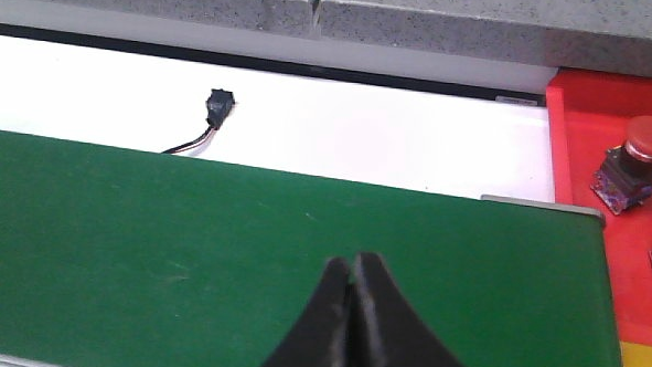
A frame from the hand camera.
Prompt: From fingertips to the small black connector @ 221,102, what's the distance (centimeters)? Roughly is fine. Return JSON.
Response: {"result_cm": 41}

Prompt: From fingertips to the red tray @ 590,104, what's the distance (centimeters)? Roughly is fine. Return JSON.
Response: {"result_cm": 44}

